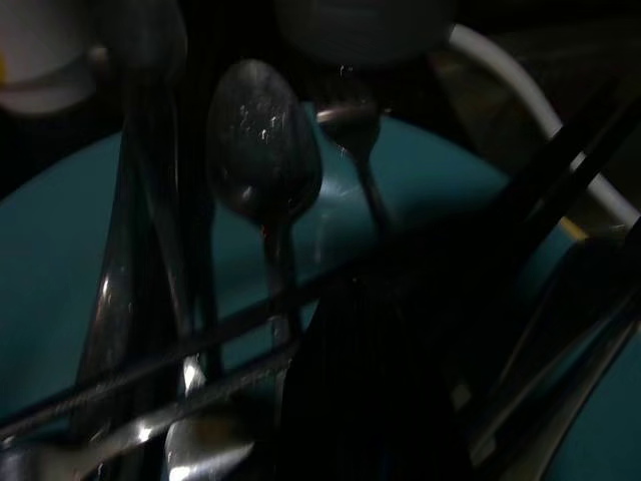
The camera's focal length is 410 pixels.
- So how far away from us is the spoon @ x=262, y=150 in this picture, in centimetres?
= 13.8
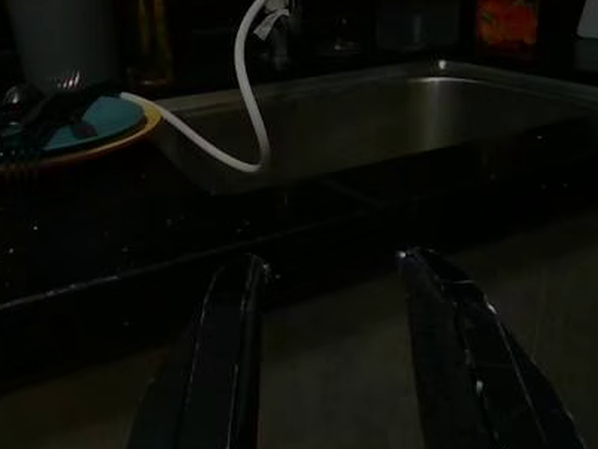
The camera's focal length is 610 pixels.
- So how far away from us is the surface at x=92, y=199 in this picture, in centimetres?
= 39.7
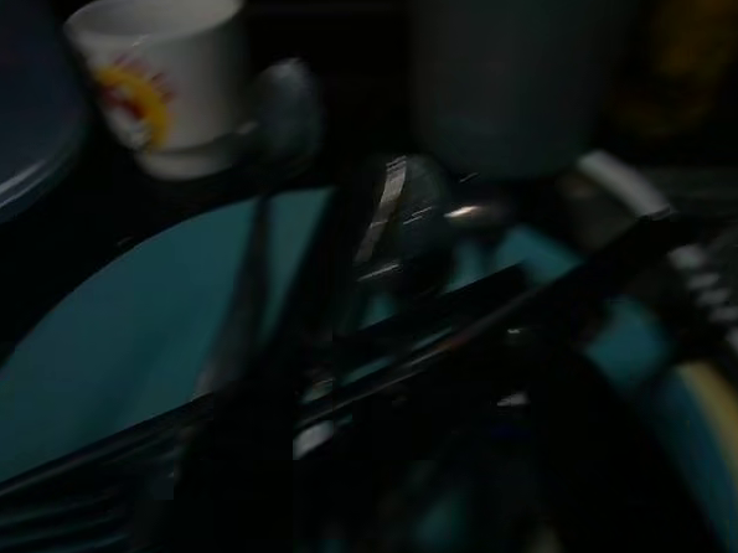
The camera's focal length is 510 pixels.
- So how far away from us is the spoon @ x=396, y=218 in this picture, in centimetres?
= 20.0
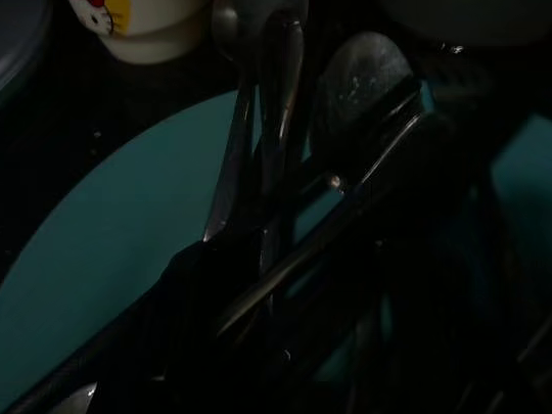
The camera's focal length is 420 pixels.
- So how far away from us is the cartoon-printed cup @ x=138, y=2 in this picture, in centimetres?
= 18.8
